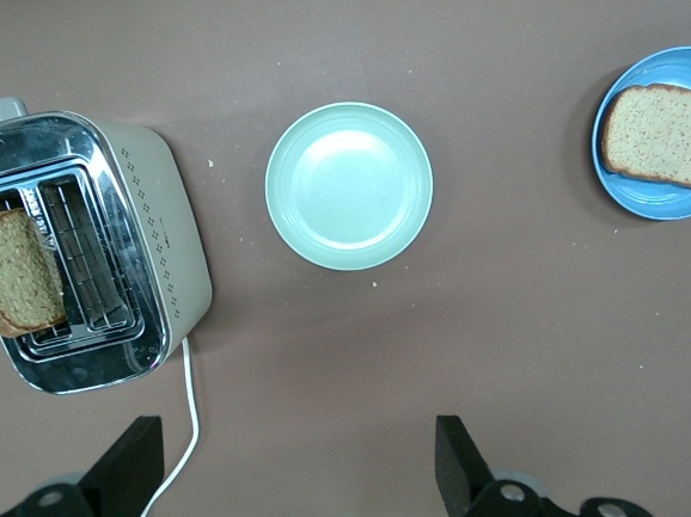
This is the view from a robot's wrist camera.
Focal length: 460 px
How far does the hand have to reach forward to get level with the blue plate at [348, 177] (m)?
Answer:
0.409 meters
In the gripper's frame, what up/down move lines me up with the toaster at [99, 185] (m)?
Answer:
up by 0.098 meters
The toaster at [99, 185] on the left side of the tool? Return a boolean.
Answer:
true
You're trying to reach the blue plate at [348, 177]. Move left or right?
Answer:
right
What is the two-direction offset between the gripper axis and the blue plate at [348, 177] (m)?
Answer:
right by 0.032 meters; up by 0.116 meters
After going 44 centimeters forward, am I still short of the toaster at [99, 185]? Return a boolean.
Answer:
false
